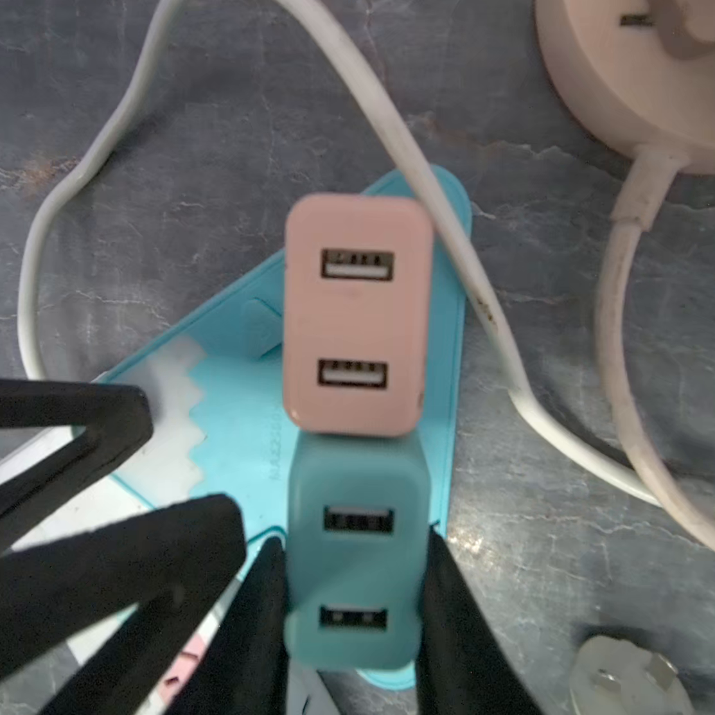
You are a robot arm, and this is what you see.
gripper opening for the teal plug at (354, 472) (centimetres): 2.5
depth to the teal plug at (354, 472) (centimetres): 7.6
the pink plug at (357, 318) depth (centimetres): 7.6
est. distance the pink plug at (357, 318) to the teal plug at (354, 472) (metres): 0.025
